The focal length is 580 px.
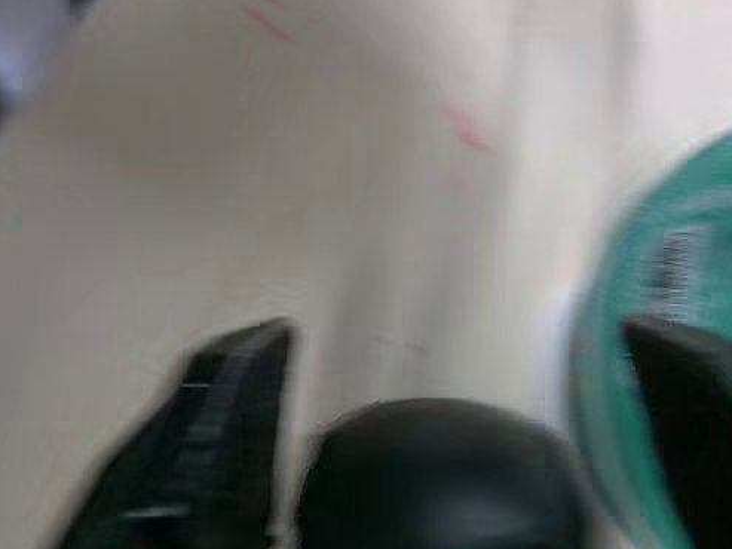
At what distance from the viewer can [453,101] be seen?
9.60 inches

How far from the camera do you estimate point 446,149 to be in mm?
234

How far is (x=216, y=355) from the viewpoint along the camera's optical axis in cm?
7.7

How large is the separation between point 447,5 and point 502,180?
0.086m

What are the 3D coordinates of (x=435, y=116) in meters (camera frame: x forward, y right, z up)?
(0.236, 0.029, 0.065)

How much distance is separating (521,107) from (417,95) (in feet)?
0.194

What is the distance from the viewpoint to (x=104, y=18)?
7.15 inches

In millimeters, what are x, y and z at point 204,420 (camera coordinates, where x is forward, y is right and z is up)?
(66, -18, -17)

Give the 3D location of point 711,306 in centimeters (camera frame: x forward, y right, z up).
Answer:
(14.0, 8.8, -0.8)

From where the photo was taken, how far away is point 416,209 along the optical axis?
0.217m

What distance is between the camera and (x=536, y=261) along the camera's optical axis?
0.238 meters

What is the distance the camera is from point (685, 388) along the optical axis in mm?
76

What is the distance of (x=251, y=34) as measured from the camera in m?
0.205

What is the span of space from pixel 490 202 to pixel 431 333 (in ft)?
0.219

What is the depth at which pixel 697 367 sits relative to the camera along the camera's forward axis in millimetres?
73
